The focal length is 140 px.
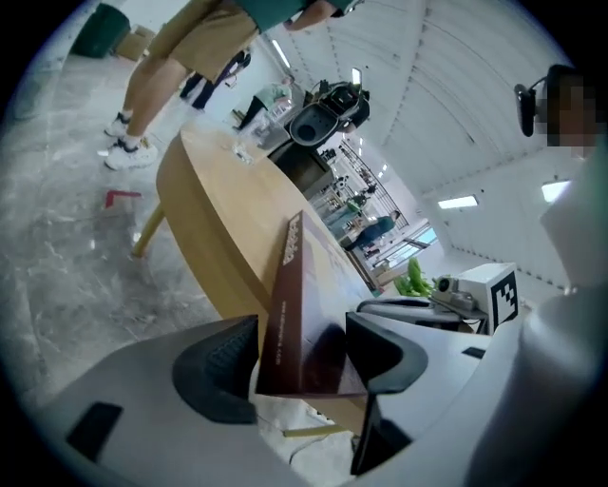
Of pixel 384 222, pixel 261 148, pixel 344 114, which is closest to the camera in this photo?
pixel 261 148

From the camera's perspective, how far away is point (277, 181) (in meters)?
0.379

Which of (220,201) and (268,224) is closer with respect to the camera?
(220,201)

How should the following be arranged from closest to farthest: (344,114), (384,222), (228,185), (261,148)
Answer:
(228,185) < (261,148) < (344,114) < (384,222)

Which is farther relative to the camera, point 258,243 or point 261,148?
point 261,148

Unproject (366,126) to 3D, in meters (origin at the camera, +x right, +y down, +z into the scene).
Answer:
(1.746, -3.262, 3.129)

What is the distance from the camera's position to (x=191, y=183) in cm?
12.0

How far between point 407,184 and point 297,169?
3.540 metres

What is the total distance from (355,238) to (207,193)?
3713 mm

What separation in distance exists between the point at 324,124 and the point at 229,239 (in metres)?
1.367

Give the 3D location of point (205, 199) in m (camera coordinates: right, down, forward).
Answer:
(-0.094, -0.043, 0.119)

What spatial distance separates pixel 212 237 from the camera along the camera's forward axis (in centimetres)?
12.2

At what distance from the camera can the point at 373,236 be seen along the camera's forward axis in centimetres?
312.9

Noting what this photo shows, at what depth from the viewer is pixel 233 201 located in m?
0.151

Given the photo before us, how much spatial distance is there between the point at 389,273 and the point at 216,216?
527.7 centimetres

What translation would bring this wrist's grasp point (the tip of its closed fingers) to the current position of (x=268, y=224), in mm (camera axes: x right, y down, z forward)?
(-55, -79, 78)

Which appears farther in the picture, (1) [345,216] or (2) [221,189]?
(1) [345,216]

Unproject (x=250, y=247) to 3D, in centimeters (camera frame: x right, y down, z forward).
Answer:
(-5.1, 0.3, 13.2)

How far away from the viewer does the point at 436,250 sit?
3678mm

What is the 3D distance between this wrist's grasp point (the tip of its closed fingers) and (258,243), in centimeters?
8.5

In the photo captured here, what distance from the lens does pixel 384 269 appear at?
4.867m

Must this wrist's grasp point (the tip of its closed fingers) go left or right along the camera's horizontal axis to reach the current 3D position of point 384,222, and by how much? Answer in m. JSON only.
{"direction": "right", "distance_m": 1.780}

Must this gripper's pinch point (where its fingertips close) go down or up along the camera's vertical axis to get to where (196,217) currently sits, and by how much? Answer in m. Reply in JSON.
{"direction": "up", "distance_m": 0.080}

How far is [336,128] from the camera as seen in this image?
3.469ft

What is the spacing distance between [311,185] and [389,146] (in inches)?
135.34

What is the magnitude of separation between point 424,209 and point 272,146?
15.071ft

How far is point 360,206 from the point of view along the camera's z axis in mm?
3012
